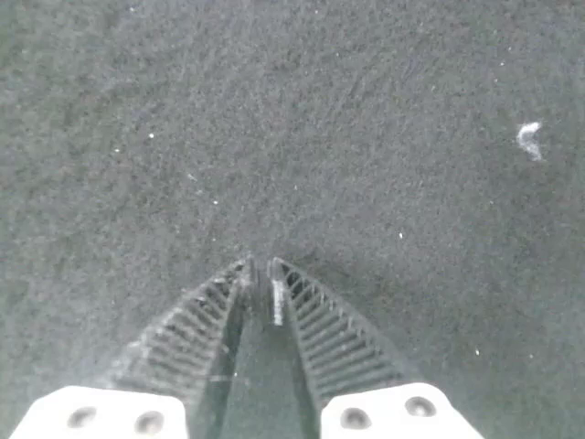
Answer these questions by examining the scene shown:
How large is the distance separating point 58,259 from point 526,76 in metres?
0.17

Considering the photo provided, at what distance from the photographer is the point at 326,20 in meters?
0.14

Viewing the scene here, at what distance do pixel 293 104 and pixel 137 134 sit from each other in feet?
0.17

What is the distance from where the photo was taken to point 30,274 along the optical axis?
0.424 ft

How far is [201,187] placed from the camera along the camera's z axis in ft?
0.44

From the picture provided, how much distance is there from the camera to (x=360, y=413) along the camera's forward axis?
0.08 m

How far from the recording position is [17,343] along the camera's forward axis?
12.8 centimetres

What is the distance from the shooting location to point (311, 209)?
0.450 ft

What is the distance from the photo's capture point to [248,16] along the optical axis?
13.7 cm

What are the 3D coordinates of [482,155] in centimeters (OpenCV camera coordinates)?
(6.7, -2.0, 14.3)

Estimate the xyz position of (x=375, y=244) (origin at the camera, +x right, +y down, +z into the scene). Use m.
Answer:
(0.029, 0.010, 0.139)

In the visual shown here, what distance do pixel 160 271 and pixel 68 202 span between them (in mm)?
36

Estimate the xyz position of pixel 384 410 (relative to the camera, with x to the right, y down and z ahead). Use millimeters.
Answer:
(19, 38, 80)

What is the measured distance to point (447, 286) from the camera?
0.14 meters

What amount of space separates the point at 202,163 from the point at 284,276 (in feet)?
0.15

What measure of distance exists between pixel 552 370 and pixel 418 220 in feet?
0.23

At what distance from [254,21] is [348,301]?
0.10m

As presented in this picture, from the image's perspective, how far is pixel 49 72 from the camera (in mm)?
131
